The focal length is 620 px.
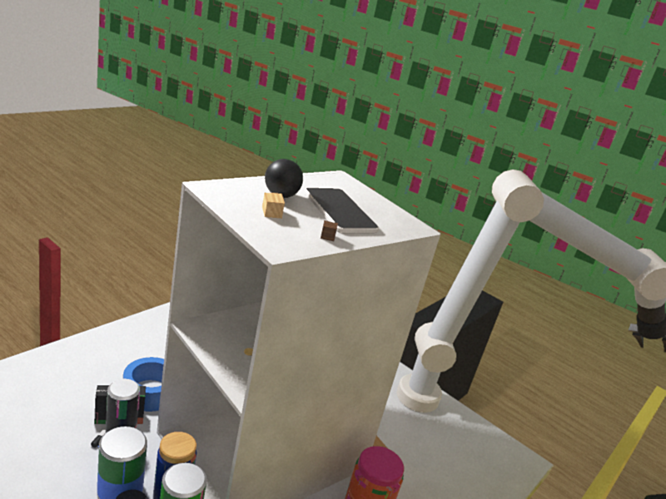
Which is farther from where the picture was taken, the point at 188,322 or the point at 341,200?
the point at 188,322

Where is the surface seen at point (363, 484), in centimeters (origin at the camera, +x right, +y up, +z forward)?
(5.1, -39.2, 102.7)

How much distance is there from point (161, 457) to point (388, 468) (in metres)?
0.373

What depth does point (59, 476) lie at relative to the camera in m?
1.035

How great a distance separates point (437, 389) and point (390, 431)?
0.544 ft

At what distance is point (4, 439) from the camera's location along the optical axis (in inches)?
42.40

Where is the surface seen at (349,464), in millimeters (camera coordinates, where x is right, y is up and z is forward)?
(30, -399, 1140)

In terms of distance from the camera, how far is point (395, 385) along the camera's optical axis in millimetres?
1435

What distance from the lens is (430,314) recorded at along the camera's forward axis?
2.530 metres

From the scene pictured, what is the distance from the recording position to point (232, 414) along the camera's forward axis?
48.58 inches

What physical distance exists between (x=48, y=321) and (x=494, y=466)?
5.641 ft

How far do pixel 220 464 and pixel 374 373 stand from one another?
33.8cm

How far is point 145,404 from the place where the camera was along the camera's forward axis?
1.195 m

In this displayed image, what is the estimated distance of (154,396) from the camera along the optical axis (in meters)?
1.190

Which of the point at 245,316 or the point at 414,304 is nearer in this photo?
the point at 414,304

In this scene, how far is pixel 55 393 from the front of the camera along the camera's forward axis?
1.195 meters

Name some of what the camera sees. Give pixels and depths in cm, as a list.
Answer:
- block (273, 205): 87.9 cm
- ball (284, 178): 92.0 cm
- cube (329, 230): 85.3 cm
- jar (376, 475): 102.0 cm

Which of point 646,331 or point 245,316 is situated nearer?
point 245,316
